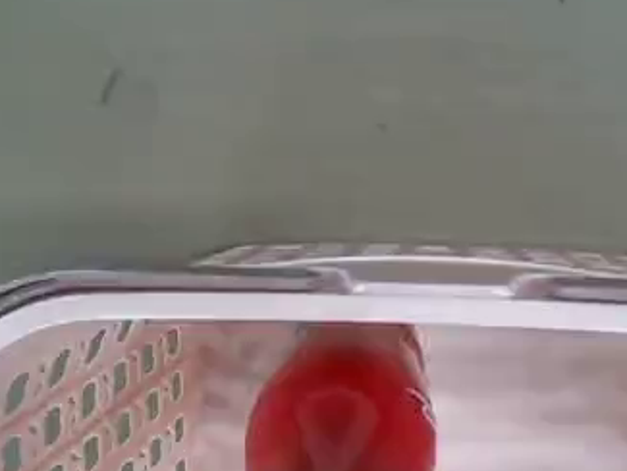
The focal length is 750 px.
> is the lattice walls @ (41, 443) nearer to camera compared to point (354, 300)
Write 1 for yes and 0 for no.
0
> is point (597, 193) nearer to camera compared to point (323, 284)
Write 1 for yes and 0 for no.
0
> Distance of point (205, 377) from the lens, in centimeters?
37.1
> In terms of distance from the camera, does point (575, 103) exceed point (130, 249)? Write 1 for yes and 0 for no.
0
